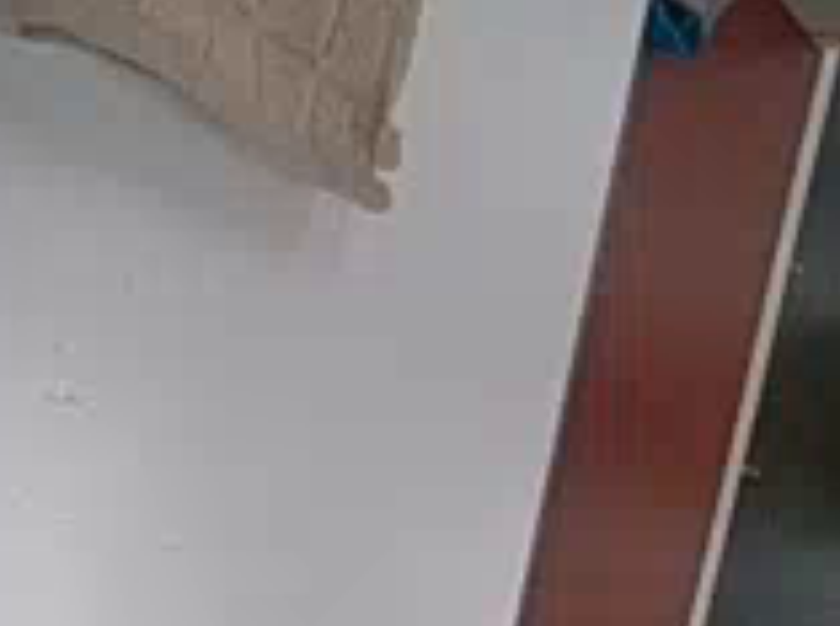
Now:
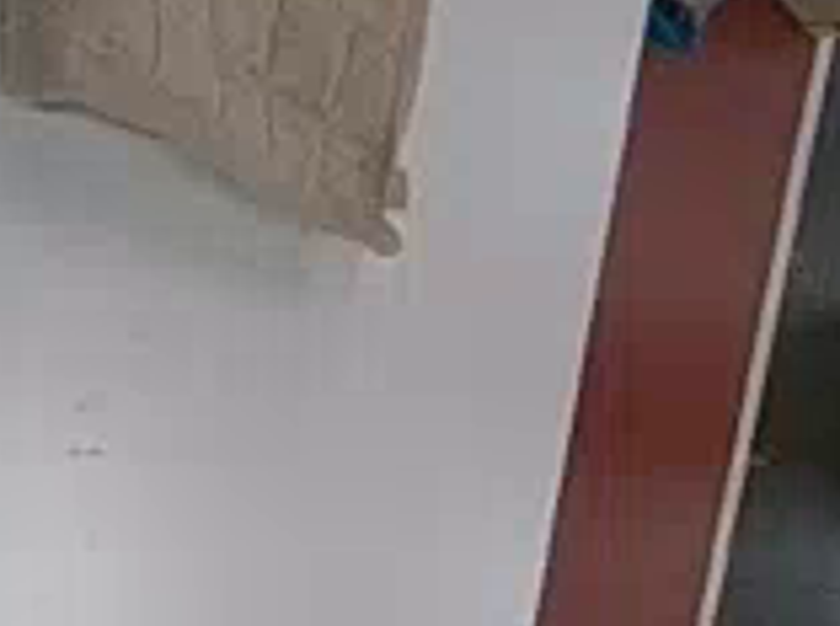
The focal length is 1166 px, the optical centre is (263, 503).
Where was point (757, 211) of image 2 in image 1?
[758, 220]
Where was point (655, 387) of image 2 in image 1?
[651, 393]
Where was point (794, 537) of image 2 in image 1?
[785, 547]
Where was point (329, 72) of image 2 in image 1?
[322, 20]
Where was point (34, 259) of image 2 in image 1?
[14, 193]
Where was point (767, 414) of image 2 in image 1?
[763, 424]
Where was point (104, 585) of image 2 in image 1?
[77, 535]
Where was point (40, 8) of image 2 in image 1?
out of view
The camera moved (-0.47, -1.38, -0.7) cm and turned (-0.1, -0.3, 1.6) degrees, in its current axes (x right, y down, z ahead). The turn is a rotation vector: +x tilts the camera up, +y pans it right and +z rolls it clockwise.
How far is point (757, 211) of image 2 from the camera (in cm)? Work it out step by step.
Same point in image 1: (758, 220)
Lens distortion: small
With the camera's turn undone = (758, 220) rotated by (0.1, 0.3, -1.6) degrees = (757, 203)
Parallax in y = 203 − 211 = -8 px, too small to triangulate
Depth by eye ≈ 264.7 cm
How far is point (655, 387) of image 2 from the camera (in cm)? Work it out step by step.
Same point in image 1: (651, 393)
Lens distortion: small
With the camera's turn undone = (651, 393) rotated by (0.1, 0.3, -1.6) degrees = (655, 380)
Parallax in y = 380 − 387 = -7 px, too small to triangulate
Depth by eye ≈ 241.8 cm
